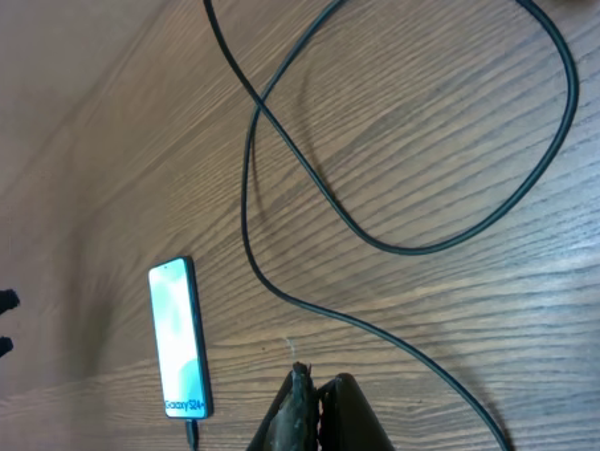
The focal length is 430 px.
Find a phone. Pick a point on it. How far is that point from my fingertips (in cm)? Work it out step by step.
Where the fingertips would meet: at (330, 394), depth ~ 9.5 cm
Phone: at (183, 366), depth ~ 42.5 cm
Forward = object depth - fingertip depth = 42.5 - 9.5 = 33.0 cm
Right of the fingertips ~ -14.6 cm
Down from the fingertips ~ 9.4 cm
Total distance = sqrt(forward**2 + right**2 + down**2) = sqrt(33.0**2 + (-14.6)**2 + 9.4**2) = 37.3 cm
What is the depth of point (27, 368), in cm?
72.8
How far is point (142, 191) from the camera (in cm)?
49.3
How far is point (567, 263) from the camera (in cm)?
22.5
